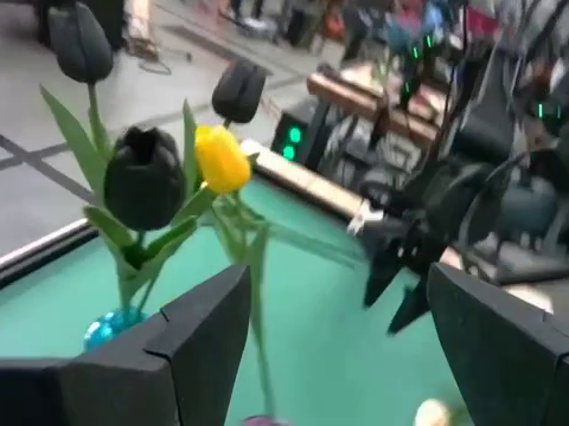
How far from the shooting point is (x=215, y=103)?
11.48 inches

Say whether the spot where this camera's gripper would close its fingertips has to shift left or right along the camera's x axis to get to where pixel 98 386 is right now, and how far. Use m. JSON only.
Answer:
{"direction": "left", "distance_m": 0.037}

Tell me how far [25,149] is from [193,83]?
172.4 cm

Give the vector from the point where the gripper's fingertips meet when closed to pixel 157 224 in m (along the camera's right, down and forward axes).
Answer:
(-0.071, -0.015, 0.057)

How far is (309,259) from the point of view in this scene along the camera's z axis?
0.647 meters

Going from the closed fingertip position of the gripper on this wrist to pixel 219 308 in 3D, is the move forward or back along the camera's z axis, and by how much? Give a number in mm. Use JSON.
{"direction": "back", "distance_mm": 31}

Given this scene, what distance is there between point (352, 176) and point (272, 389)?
227.4 centimetres

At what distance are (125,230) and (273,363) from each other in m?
0.332

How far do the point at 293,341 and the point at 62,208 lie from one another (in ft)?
5.229

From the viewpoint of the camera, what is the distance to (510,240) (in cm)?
197.3

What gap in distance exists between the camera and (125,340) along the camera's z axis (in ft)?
0.210

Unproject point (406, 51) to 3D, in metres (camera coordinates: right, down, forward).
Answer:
(0.551, -0.731, 1.703)

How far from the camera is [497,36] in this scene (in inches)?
20.06

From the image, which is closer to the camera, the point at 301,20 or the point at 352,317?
the point at 352,317

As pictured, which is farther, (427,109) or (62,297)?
(427,109)

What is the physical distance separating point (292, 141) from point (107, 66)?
2017 mm

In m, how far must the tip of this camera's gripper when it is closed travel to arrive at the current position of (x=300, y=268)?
0.519

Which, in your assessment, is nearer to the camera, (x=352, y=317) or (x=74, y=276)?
(x=74, y=276)

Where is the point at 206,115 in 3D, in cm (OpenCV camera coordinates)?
(-59.1, -75.2, 300.4)

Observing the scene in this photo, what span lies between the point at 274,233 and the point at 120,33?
3.396 meters

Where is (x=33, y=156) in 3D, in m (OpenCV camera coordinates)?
(-1.236, -0.278, 1.971)

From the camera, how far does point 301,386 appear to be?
454mm

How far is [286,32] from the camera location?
208.91 inches

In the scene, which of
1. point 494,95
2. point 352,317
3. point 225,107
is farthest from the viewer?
point 352,317

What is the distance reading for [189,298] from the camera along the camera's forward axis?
3.17 inches

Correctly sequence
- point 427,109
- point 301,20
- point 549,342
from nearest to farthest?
point 549,342
point 427,109
point 301,20

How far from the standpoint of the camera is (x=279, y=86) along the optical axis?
4.009m
